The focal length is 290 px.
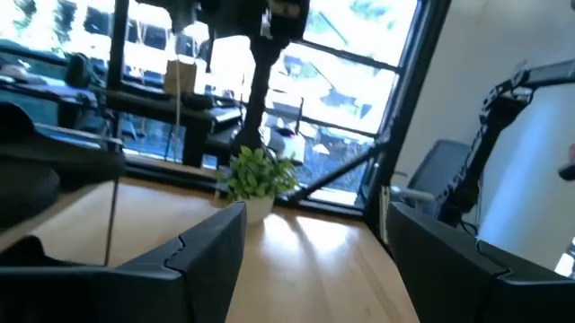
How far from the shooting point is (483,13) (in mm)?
2417

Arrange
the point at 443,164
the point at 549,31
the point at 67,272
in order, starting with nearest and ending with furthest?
the point at 67,272
the point at 443,164
the point at 549,31

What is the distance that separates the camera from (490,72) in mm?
2536

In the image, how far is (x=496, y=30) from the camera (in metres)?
2.438

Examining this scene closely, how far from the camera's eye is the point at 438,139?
238.9 cm

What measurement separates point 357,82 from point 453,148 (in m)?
1.517

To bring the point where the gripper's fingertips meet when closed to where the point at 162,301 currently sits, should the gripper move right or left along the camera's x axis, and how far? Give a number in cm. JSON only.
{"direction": "left", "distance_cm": 3.2}

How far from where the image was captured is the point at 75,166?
27.3cm

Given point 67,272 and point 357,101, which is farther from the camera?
point 357,101

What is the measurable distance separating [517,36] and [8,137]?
326.2 cm

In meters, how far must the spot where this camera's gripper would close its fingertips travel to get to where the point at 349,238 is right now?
0.630

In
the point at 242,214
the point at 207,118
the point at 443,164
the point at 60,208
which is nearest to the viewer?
the point at 242,214

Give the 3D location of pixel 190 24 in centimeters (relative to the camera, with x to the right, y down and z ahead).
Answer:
(-9.4, -13.2, 27.1)

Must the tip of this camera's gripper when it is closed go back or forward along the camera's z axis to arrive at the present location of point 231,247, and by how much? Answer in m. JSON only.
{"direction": "back", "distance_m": 0.024}

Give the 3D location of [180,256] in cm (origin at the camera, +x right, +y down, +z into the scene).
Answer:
(-2.4, 2.0, 6.4)

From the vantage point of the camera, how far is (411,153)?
2552 mm

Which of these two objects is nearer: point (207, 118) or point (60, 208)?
point (60, 208)

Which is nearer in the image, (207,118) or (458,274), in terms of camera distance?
(458,274)

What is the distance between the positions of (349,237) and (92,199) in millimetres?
568

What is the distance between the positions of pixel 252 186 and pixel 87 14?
3.003 metres

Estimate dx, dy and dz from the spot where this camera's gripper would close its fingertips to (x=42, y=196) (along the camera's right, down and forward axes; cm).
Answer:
(-19.9, 0.5, 10.9)

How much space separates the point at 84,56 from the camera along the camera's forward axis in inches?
95.63

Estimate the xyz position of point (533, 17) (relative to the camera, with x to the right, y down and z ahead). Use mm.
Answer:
(2019, -1227, 2393)

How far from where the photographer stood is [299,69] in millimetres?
3212

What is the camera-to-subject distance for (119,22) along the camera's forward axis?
3.320ft

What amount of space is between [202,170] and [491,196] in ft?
10.841

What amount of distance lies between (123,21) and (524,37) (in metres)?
2.992
